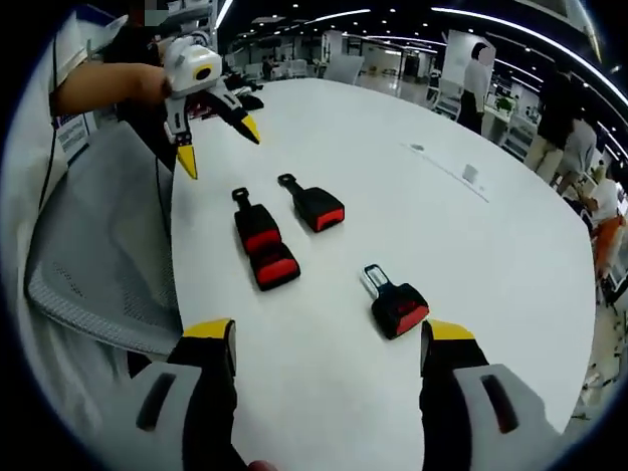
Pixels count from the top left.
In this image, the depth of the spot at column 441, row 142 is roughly 639 mm.
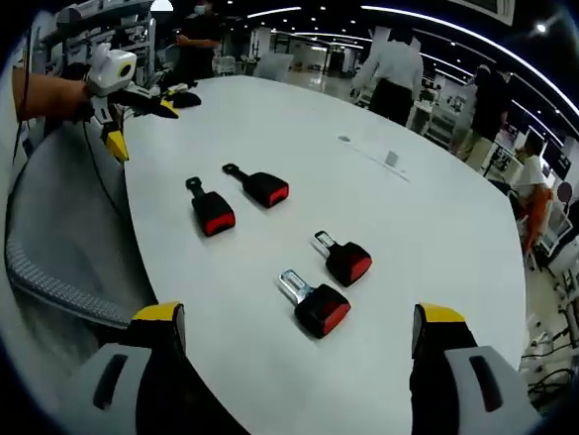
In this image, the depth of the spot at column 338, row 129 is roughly 799 mm.
